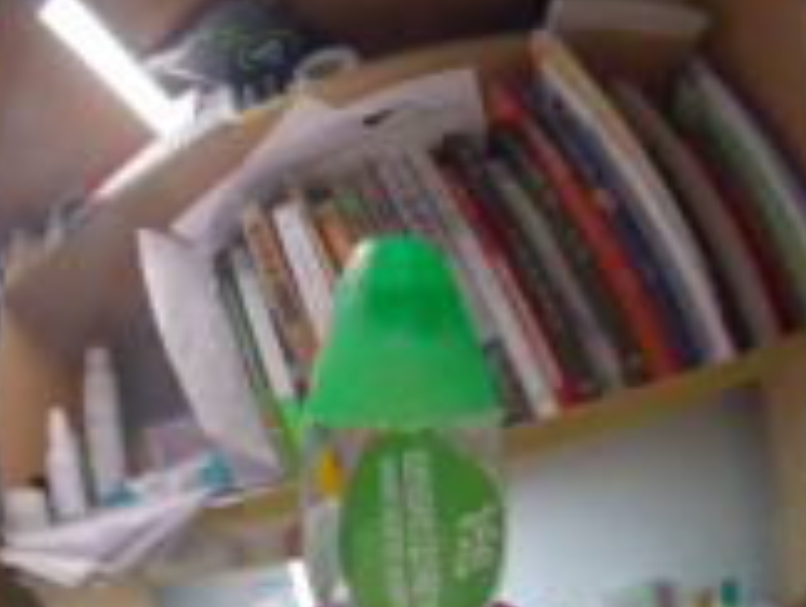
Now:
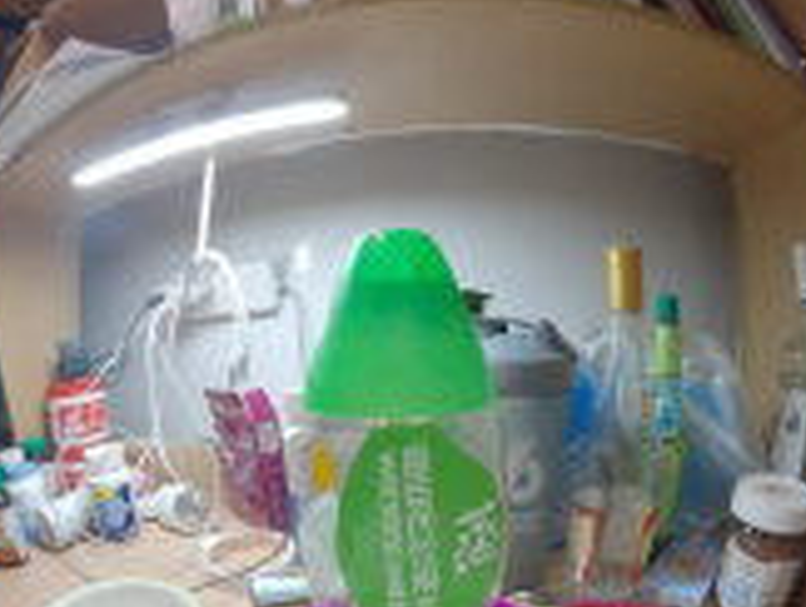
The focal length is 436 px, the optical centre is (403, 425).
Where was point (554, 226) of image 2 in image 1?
[608, 487]
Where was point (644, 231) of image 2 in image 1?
[685, 459]
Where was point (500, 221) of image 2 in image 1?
[559, 498]
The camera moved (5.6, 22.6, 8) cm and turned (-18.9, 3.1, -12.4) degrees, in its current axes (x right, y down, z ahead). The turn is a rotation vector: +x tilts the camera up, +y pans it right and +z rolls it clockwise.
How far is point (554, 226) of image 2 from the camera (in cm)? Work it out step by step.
Same point in image 1: (608, 487)
Lens distortion: too large to triangulate
Depth ~ 52.7 cm
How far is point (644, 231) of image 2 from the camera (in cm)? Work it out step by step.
Same point in image 1: (685, 459)
Lens distortion: too large to triangulate
Depth ~ 50.2 cm
